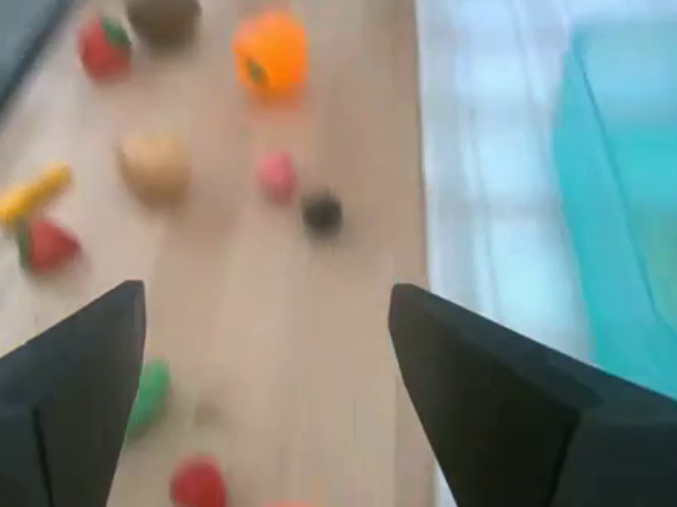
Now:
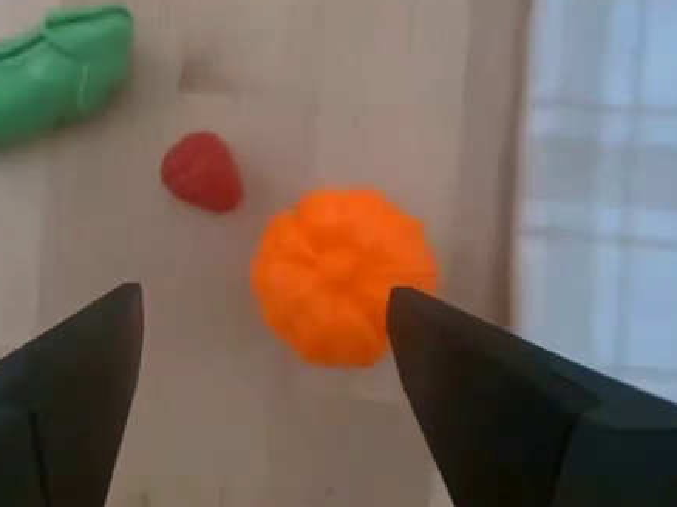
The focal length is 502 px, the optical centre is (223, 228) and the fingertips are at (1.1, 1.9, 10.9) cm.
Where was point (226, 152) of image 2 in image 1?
[218, 473]
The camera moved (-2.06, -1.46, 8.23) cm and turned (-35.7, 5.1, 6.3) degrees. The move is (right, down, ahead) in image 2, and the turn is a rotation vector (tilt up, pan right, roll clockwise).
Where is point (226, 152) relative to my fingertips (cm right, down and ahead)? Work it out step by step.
Same point in image 1: (218, 473)
Lens distortion: small
Corrected for the turn = (218, 473) rotated by (35.7, -5.1, -6.3) degrees = (182, 145)
Parallax in x = 182 - 226 = -44 px
Pixels from centre = 182 - 223 = -41 px
Depth = (focal length * move right - pixels from centre * move ahead) / parallax = (502 * (-2.06) - (-41) * 8.23) / (-44) = (-1034.12 - (-337.43)) / (-44) = -696.69 / (-44) = 15.8 cm
Right of the camera = (x - centre x) * depth / focal length = (226 - 223) * 15.8 / 502 = 0.1 cm
Down from the camera = (y - centre y) * depth / focal length = (152 - 228) * 15.8 / 502 = -2.4 cm
From the fingertips = (right, down, depth) - fingertips = (0.1, -2.4, 15.8) - (1.1, 1.9, 10.9) = (-1.0, -4.3, 4.9) cm
Between the fingers? no
